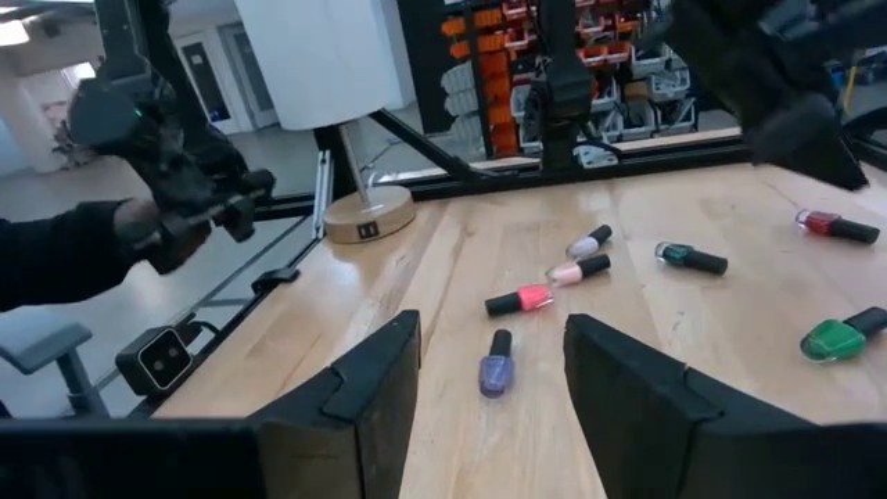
Prompt: In this wrist-cam shot, is the bottles at (x=498, y=368) right of the fingers?
Response: Yes

Prompt: Give the vertical distance between the gripper's pointing direction and the bottles at (x=498, y=368) in the hand-mounted camera view. Use inches.
Response: 5.5 down

Prompt: Depth of the bottles at (x=498, y=368) from the viewer in inches? Just the number.
Response: 13.0

